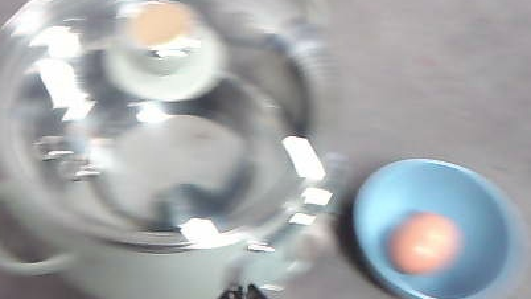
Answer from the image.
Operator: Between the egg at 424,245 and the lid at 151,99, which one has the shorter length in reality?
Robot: The egg.
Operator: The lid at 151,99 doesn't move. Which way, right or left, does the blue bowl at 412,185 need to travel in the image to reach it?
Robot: Left.
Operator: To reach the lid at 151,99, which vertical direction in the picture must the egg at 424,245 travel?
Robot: Up.
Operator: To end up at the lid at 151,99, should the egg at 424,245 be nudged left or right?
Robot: Left.
